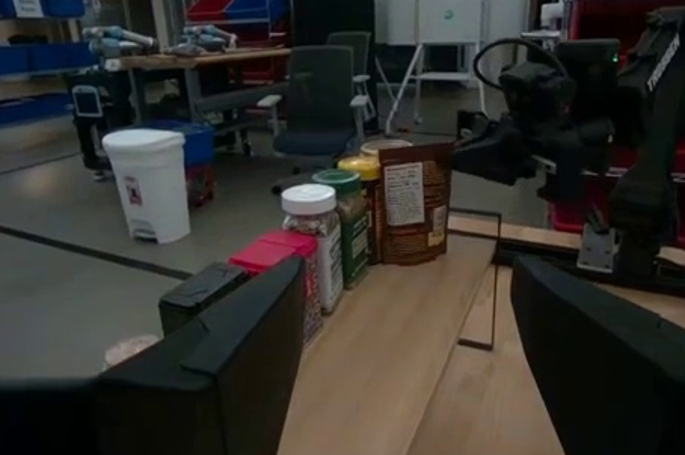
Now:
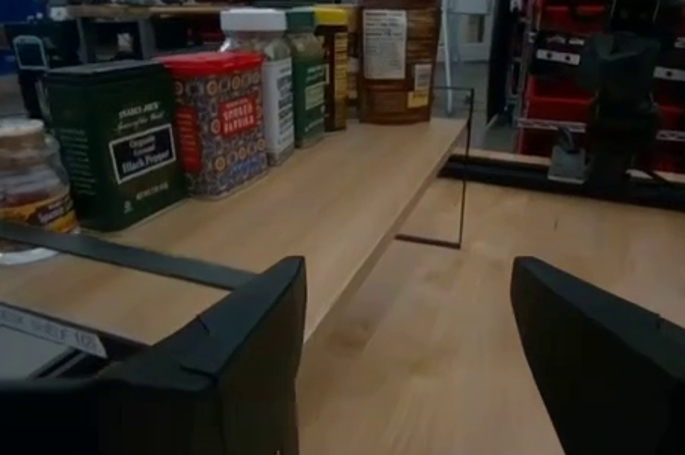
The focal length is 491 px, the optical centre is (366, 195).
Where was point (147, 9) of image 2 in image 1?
[192, 59]
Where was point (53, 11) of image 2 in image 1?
[108, 62]
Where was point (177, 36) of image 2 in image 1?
[219, 78]
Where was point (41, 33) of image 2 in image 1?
[96, 83]
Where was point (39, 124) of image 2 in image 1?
[157, 341]
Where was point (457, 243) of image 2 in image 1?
[490, 344]
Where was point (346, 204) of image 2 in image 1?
[390, 370]
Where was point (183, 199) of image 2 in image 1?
hidden
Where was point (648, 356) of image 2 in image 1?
on the gripper
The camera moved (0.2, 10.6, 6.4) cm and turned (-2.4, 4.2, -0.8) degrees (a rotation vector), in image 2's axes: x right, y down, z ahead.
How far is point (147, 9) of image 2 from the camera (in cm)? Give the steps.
In image 1: (192, 59)
Lens distortion: small
Without the rotation = (192, 59) rotated by (2.4, -4.2, 0.8) degrees = (150, 29)
Parallax in y = 29 − 9 = 20 px
Pixels from centre = 29 − 195 = -166 px
Depth = (focal length × move down − pixels from centre × move ahead) / parallax = (491 × 10.6 − (-166) × 6.4) / 20 = (5204.6 − (-1062.4)) / 20 = 6267 / 20 = 313.4 cm
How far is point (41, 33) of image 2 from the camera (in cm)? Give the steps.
In image 1: (96, 83)
Lens distortion: small
Without the rotation = (96, 83) rotated by (2.4, -4.2, 0.8) degrees = (46, 51)
Parallax in y = 51 − 33 = 18 px
Pixels from centre = 51 − 195 = -144 px
Depth = (focal length × move down − pixels from centre × move ahead) / parallax = (491 × 10.6 − (-144) × 6.4) / 18 = (5204.6 − (-921.6)) / 18 = 6126.2 / 18 = 340.3 cm
